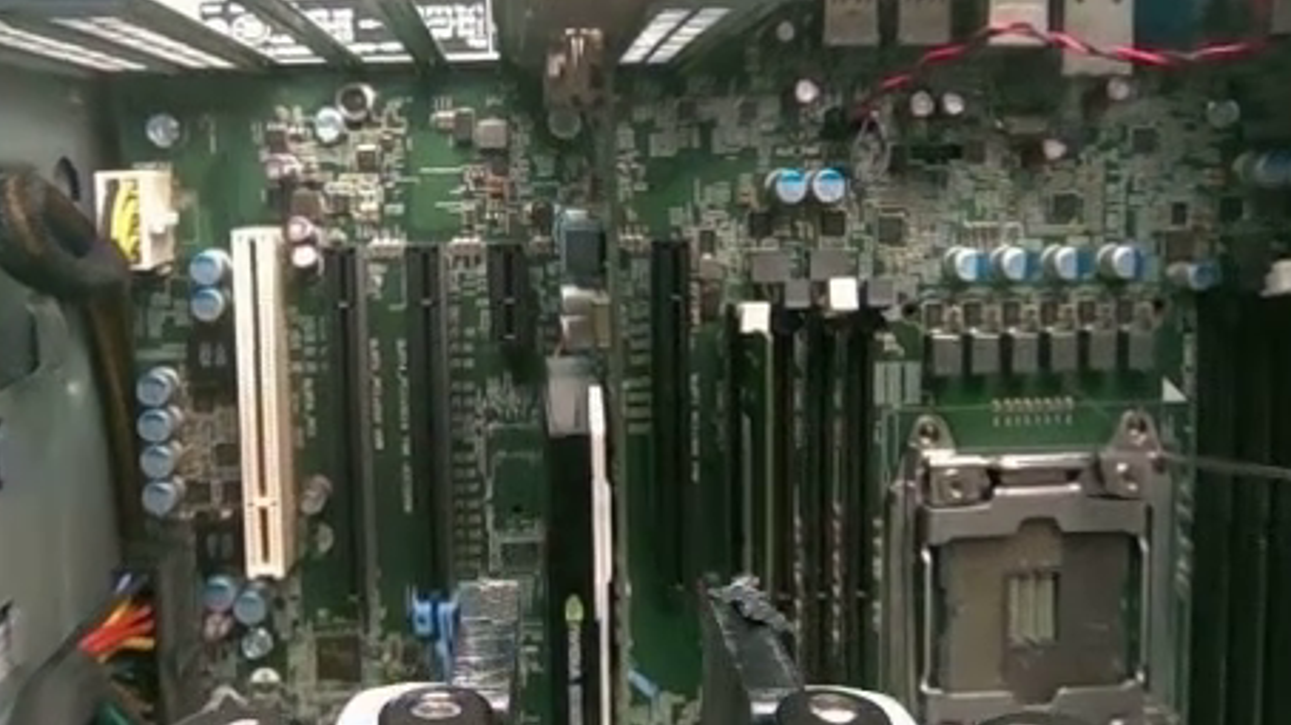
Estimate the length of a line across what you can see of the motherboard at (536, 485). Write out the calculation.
Real size ≈ 27.4 cm
Endpoints: (158, 536), (1201, 397)
Apparent size = √((1201 − 158)² + (536 − 397)²) = 1052 px
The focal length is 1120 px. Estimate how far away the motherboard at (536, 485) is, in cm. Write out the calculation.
Distance = focal length × real size ÷ apparent size = 1120 × 27.4 ÷ 1052 = 29.2 cm
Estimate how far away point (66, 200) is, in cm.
24.2
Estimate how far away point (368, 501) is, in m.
0.284
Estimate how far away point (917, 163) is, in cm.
27.9
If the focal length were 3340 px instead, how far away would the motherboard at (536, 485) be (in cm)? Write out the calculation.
Distance = focal length × real size ÷ apparent size = 3340 × 27.4 ÷ 1052 = 87.0 cm
